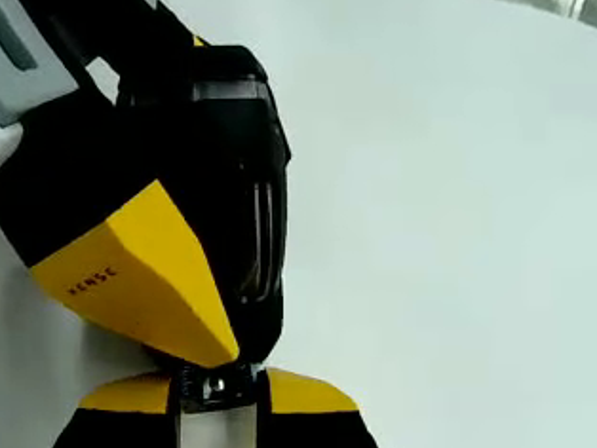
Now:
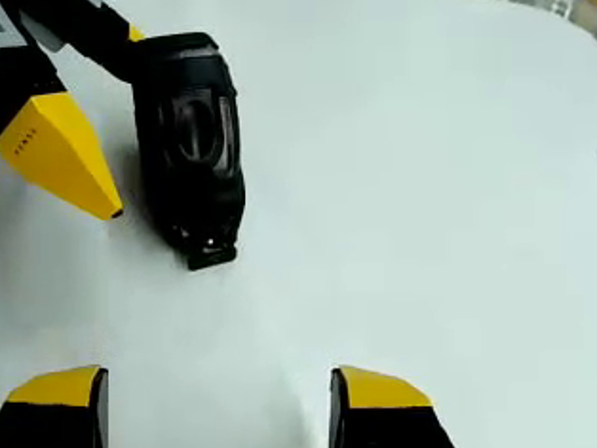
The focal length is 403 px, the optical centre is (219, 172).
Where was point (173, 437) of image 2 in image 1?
out of view
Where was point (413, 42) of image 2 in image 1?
[510, 70]
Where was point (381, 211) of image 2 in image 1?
[466, 332]
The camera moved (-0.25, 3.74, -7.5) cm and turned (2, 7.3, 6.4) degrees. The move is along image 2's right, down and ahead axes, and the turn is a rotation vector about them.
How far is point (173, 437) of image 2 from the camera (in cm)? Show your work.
Match in image 1: out of view, so can't triangulate
Estimated depth ≈ 13.2 cm
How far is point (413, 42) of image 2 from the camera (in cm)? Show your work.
Match in image 1: (510, 70)
Lens distortion: too large to triangulate
Estimated depth ≈ 40.5 cm
